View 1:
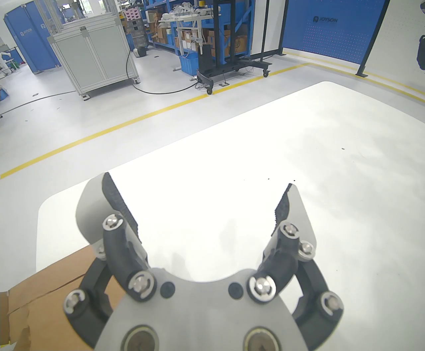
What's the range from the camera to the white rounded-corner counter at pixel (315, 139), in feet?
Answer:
1.2 feet.
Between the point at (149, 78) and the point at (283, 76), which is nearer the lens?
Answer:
The point at (283, 76).
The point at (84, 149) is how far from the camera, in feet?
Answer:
4.9 feet.
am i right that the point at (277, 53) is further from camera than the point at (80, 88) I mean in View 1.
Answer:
Yes.
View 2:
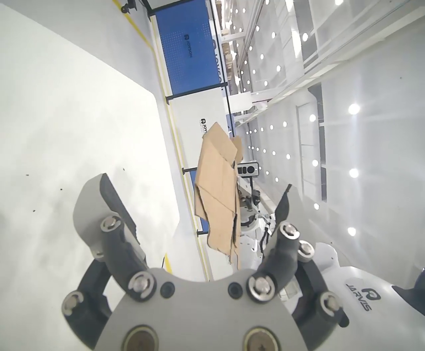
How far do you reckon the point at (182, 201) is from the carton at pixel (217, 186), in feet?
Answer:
9.5 feet.
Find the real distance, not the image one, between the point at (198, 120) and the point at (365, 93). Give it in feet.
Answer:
13.9 feet.
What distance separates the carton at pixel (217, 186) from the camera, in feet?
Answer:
0.6 feet.
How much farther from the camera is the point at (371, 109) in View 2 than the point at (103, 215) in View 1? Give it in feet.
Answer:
11.2 feet.
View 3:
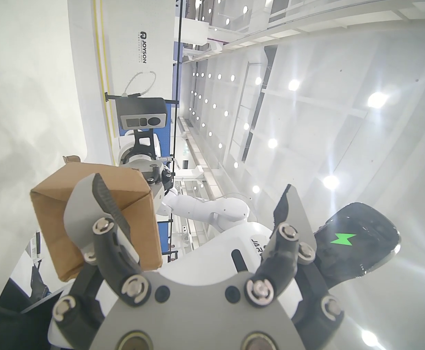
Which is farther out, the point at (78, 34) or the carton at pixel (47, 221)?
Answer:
The point at (78, 34).
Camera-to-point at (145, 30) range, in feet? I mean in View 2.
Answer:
7.9 feet.
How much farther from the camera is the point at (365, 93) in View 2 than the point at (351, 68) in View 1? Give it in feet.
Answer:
4.6 feet.
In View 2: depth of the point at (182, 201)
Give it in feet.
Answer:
9.9 feet.
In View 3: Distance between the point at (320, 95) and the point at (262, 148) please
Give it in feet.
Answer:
7.2 feet.
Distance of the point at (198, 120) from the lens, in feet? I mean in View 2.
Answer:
9.7 feet.
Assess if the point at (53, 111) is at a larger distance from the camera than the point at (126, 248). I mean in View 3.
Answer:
Yes.
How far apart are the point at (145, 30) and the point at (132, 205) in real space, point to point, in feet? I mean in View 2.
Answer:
10.6 feet.
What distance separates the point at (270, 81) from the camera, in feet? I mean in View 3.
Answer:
17.9 feet.
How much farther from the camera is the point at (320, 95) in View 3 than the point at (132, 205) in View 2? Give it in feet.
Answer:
12.5 feet.
